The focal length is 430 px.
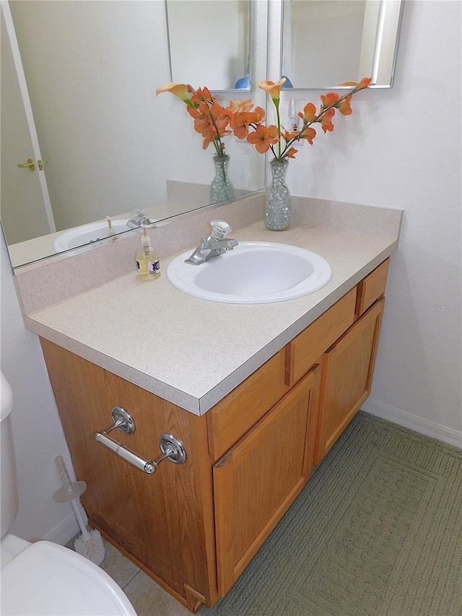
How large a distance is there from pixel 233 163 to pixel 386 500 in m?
1.36

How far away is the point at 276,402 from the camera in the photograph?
1.06 meters

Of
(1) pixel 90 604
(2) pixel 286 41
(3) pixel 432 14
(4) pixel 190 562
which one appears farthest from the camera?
(2) pixel 286 41

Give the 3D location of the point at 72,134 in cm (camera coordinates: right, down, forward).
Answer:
(-40, -44, 108)

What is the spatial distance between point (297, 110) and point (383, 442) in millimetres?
1372

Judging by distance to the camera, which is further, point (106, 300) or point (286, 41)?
point (286, 41)

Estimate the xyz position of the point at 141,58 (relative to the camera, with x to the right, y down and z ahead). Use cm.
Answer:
(-26, -71, 122)

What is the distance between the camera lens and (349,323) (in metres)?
1.37

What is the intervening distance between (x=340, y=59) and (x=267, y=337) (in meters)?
1.07

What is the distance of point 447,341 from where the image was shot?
1614 millimetres

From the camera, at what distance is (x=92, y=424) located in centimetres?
111

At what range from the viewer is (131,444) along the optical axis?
1015 mm

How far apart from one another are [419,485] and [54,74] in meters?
1.75

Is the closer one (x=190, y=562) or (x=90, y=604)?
(x=90, y=604)

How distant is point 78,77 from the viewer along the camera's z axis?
1.06m

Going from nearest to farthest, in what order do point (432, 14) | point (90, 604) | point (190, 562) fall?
point (90, 604) → point (190, 562) → point (432, 14)

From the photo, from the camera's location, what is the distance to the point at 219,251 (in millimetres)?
1354

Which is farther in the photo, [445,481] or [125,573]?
[445,481]

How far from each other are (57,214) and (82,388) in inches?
17.6

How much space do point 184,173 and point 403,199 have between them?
0.77m

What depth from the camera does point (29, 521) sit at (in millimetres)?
1267

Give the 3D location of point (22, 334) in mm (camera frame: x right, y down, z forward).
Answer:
(-528, 67, 1077)

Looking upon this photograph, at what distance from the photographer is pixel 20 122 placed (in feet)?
3.16
